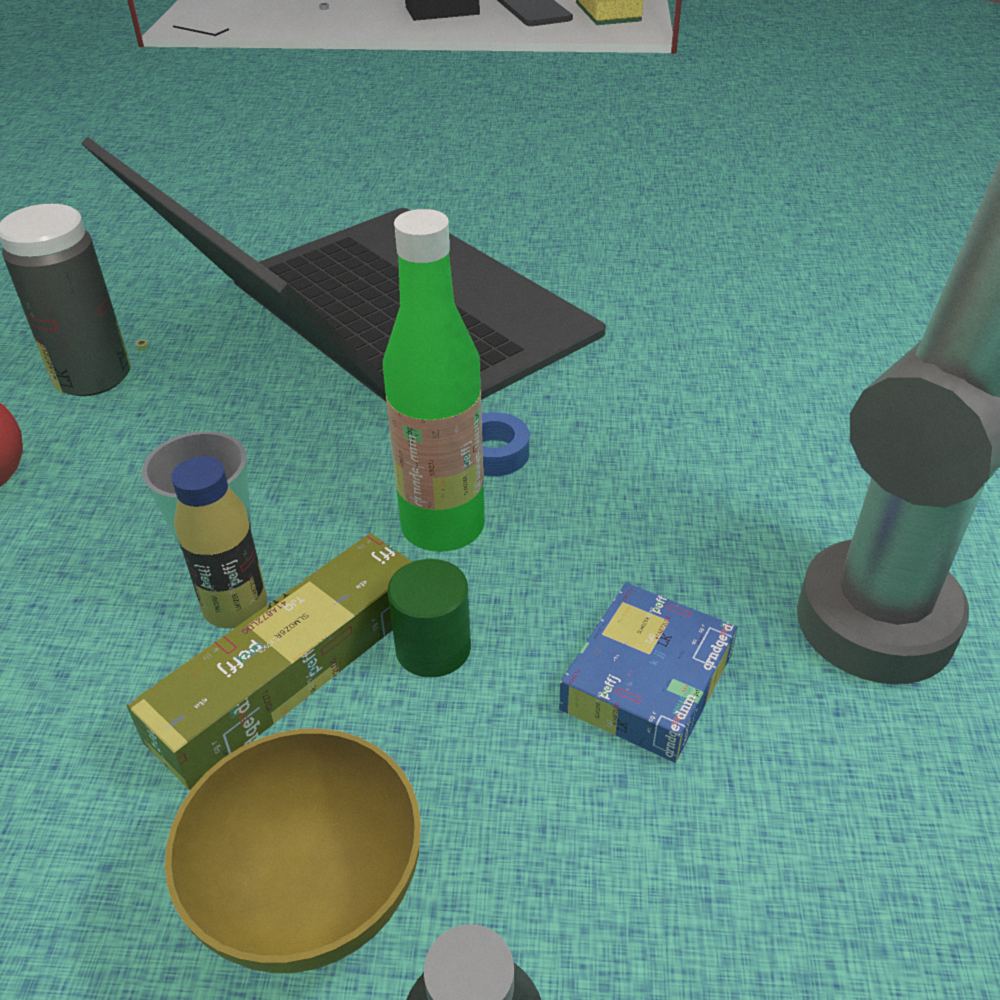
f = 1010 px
point (145, 960) further from lens than the box at (268, 662)
True or false? -> False
I want to know how far the bottle at (433, 395) is from the camera. -> 61 centimetres
I'm checking: the cylinder at (430, 617) further than 34 centimetres from the camera? True or false? -> True
